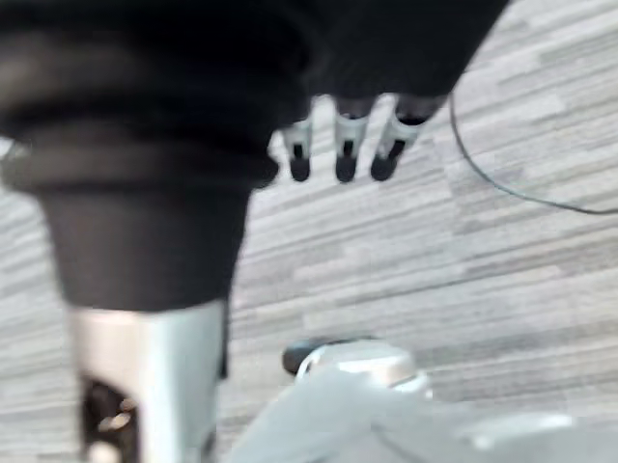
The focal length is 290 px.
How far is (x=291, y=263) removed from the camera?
0.596 metres

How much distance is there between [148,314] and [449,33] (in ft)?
0.327

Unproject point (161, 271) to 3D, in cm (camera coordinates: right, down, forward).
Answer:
(-3.9, 0.8, 8.2)

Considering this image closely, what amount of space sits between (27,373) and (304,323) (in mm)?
779

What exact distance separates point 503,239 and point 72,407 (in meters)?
0.976

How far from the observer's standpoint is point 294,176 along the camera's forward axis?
0.158 metres

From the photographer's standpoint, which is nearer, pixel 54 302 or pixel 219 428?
pixel 219 428

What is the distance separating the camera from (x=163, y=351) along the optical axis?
0.288ft

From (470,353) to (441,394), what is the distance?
0.081m

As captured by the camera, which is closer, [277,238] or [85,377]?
[85,377]

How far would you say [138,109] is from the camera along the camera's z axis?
0.064m

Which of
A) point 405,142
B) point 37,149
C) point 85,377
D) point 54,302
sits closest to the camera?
point 37,149

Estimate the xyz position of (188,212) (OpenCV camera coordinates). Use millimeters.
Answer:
(-30, -8, 78)

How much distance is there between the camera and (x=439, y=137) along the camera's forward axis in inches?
22.82

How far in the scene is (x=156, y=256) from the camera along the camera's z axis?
0.080 m

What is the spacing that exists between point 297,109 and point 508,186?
1.952 ft

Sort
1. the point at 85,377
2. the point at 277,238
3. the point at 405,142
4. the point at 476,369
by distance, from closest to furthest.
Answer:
the point at 85,377, the point at 405,142, the point at 476,369, the point at 277,238

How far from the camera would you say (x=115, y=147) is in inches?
2.65

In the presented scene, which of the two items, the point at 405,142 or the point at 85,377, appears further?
the point at 405,142

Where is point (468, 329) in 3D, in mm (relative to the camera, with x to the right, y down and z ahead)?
(276, 143, 480)

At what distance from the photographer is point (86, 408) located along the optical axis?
0.305ft

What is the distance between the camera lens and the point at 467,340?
47.6cm

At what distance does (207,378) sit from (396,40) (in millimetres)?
107
